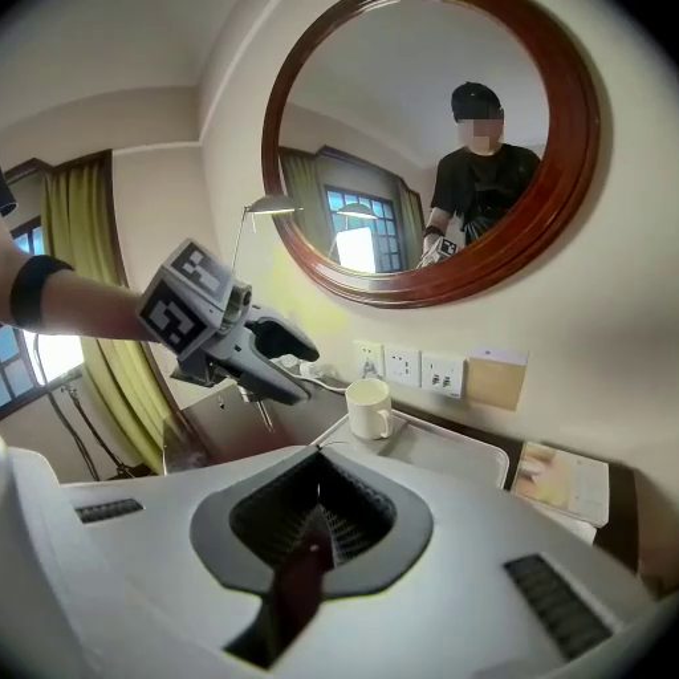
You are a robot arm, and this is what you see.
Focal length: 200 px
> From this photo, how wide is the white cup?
2.9 in
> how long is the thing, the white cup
4.6 in
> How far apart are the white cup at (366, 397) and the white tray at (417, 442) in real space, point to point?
5.2 in
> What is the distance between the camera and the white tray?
13.0 in
